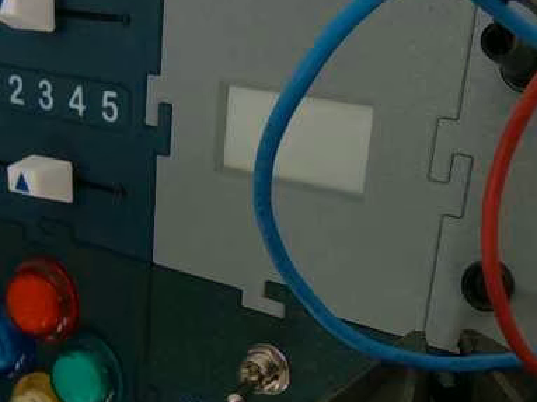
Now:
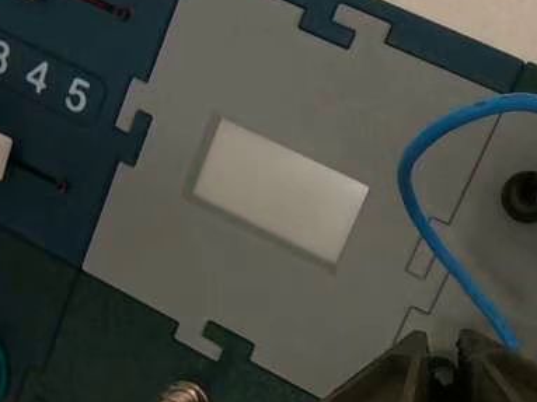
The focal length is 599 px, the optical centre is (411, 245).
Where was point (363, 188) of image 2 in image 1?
[369, 110]
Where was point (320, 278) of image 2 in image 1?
[351, 211]
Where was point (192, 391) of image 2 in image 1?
[268, 351]
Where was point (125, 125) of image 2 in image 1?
[153, 120]
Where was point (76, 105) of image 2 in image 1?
[111, 116]
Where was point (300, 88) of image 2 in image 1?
[286, 32]
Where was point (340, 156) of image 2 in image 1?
[338, 85]
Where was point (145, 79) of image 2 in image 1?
[157, 72]
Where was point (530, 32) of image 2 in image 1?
out of view
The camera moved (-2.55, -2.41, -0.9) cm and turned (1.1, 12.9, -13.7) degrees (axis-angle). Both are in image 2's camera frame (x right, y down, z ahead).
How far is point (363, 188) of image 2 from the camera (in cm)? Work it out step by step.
In image 1: (369, 110)
Lens distortion: small
With the camera's turn undone = (369, 110) rotated by (-1.1, -12.9, 13.7) degrees = (264, 95)
Parallax in x = 264 - 363 = -99 px
Pixels from centre = 264 - 411 = -147 px
Depth = (focal length * move right - pixels from centre * move ahead) / parallax = (599 * (-2.55) - (-147) * (-0.9)) / (-99) = (-1527.45 - 132.3) / (-99) = -1659.75 / (-99) = 16.8 cm
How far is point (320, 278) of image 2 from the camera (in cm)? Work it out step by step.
In image 1: (351, 211)
Lens distortion: small
With the camera's turn undone = (351, 211) rotated by (-1.1, -12.9, 13.7) degrees = (220, 191)
Parallax in x = 220 - 320 = -100 px
Pixels from centre = 220 - 411 = -191 px
Depth = (focal length * move right - pixels from centre * move ahead) / parallax = (599 * (-2.55) - (-191) * (-0.9)) / (-100) = (-1527.45 - 171.9) / (-100) = -1699.35 / (-100) = 17.0 cm
